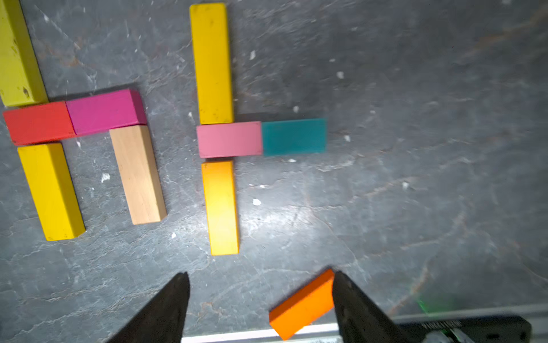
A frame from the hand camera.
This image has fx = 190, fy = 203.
(1) Please state the horizontal and vertical adjustment that aligns the gripper's axis with the teal block at (294,136).
1) left by 2.4 cm / down by 3.6 cm 2) right by 2.4 cm / up by 3.6 cm 3) right by 2.4 cm / down by 3.6 cm 4) left by 2.4 cm / up by 3.6 cm
Solution: 2
(2) Say whether I should move up or down, in my camera's view, to point at the pink block at (228,139).
1) down 2) up
Solution: 2
(3) Sideways adjustment for the pink block at (228,139)?
1) right by 3.5 cm 2) left by 3.5 cm
Solution: 2
(4) Teleop check — nudging the hand 16 cm forward, would it still be short of the pink block at (228,139)?
1) No 2) Yes
Solution: 1
